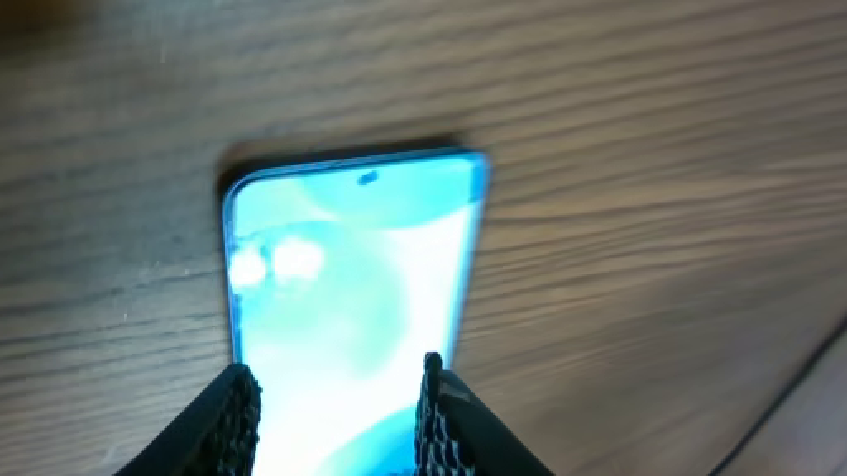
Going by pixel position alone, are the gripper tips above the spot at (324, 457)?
Yep
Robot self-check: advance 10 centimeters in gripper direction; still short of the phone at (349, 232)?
Nope
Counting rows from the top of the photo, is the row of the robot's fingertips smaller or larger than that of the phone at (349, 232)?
Larger
